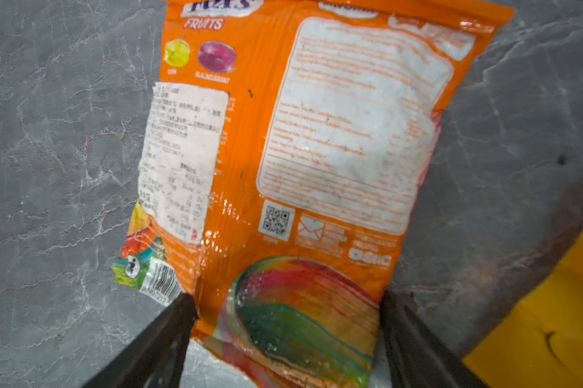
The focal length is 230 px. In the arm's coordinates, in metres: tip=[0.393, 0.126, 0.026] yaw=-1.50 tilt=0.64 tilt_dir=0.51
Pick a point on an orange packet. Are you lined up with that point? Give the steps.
Orange packet: at (302, 137)
Where the gripper would land if lowered straight down: (281, 307)
Error right in the image ~ 0.014 m
Error up in the image ~ 0.060 m
Image right, in the arm's axes = (cos(yaw), sin(yaw)) = (cos(-1.50), sin(-1.50)) = (0.071, -0.997)
Image up, in the arm's axes = (-sin(yaw), cos(yaw)) = (0.997, 0.071)
Move = error right * image right + error up * image up = 0.014 * (0.071, -0.997) + 0.060 * (0.997, 0.071) = (0.061, -0.010) m
Goal = tip + move = (0.393, 0.126) + (0.061, -0.010) = (0.454, 0.116) m
Distance to move = sqrt(0.061**2 + (-0.010)**2) = 0.062 m
Lined up (within 0.02 m)? 0.062 >= 0.02, so no
